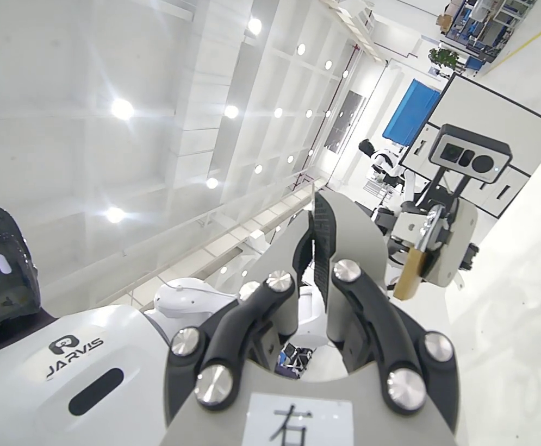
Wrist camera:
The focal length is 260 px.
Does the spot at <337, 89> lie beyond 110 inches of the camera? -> Yes.
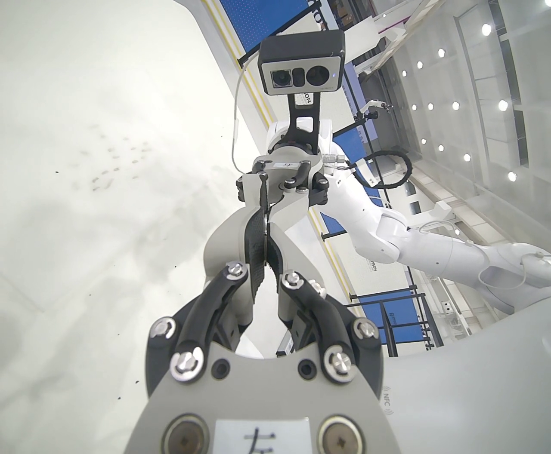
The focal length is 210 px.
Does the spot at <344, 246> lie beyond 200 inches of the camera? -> No.
